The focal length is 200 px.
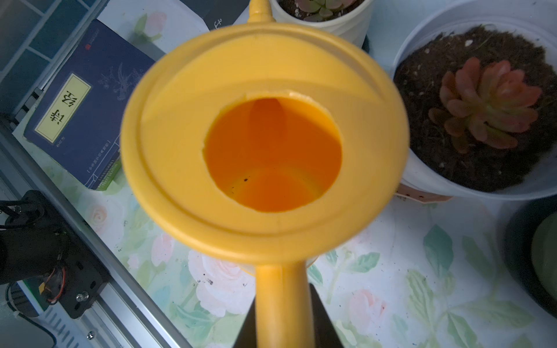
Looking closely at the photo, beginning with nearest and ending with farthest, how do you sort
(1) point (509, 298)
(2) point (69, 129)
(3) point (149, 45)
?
(1) point (509, 298), (2) point (69, 129), (3) point (149, 45)

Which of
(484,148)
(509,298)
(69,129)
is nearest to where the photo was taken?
(484,148)

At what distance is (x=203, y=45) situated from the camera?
0.070m

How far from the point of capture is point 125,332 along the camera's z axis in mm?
268

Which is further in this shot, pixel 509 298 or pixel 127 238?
pixel 127 238

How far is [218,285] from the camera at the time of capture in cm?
25.5

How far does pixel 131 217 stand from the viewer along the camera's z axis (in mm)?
287

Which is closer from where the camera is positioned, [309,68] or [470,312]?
[309,68]

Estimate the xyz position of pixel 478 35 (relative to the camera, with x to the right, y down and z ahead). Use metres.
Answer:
(0.151, -0.104, 0.150)

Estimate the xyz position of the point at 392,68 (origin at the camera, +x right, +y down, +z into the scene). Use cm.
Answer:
(7.9, -7.3, 13.7)

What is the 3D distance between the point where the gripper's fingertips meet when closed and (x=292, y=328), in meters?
0.046

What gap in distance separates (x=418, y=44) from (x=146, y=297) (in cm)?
40.5

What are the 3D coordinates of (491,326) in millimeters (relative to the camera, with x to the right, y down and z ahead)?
(225, 145, 208)

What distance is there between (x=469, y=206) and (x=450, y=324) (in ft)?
0.408

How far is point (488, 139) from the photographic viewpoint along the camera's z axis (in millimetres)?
135

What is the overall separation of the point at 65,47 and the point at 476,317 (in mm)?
755

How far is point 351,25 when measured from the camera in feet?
0.576

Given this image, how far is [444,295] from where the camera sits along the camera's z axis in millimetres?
217

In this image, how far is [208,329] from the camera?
0.250m

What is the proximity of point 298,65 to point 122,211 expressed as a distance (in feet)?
1.110

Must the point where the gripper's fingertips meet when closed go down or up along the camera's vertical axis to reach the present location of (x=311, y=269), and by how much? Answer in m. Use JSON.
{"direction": "down", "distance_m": 0.052}

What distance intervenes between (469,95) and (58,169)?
52.6 centimetres

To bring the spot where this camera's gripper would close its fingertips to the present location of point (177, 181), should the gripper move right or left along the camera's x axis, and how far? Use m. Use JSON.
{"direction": "left", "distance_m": 0.031}

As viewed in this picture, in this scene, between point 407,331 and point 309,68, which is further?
point 407,331

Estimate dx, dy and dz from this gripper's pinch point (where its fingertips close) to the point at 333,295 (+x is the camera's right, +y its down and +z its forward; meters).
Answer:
(0.062, 0.078, 0.138)

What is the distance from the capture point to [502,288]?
0.210 m

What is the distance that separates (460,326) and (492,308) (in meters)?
0.038
